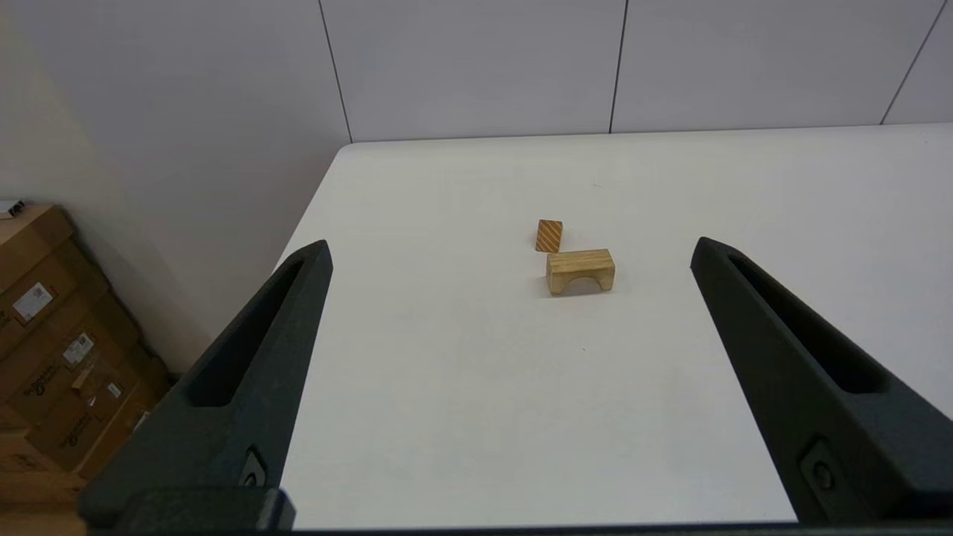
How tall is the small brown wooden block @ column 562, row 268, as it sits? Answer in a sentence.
I'd say 0.033 m.
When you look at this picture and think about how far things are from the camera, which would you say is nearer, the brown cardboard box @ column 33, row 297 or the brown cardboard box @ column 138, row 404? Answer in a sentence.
The brown cardboard box @ column 33, row 297 is nearer.
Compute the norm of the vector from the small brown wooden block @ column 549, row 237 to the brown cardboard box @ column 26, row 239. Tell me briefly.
Looks like 0.923 m.
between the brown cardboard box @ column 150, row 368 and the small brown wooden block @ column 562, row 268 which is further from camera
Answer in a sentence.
The brown cardboard box, it's more distant.
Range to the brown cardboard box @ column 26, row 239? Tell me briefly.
Around 0.830 m.
